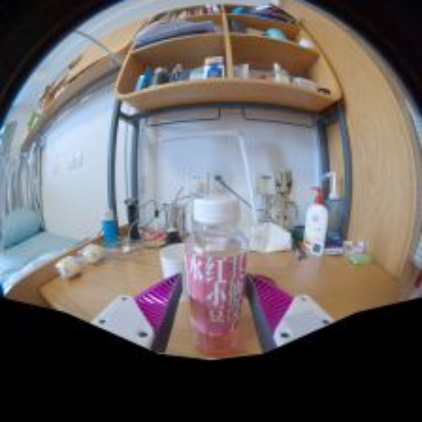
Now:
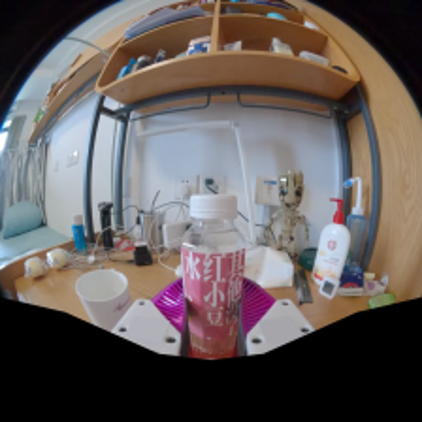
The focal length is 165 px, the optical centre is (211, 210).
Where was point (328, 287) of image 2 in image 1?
[316, 247]
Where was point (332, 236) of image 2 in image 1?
[315, 212]
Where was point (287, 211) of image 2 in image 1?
[281, 198]
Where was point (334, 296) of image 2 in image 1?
[322, 254]
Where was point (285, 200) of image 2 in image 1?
[280, 190]
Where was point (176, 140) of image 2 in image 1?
[187, 143]
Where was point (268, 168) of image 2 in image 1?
[263, 166]
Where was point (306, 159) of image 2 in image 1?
[292, 158]
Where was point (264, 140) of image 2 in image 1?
[260, 144]
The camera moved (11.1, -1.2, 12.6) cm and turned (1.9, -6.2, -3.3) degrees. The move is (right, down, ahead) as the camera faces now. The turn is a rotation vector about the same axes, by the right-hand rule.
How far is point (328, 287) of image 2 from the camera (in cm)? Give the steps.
Match in image 1: (316, 247)
Lens distortion: too large to triangulate
Estimated depth ≈ 23.8 cm
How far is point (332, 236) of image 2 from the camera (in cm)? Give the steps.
Match in image 1: (315, 212)
Lens distortion: too large to triangulate
Estimated depth ≈ 26.4 cm
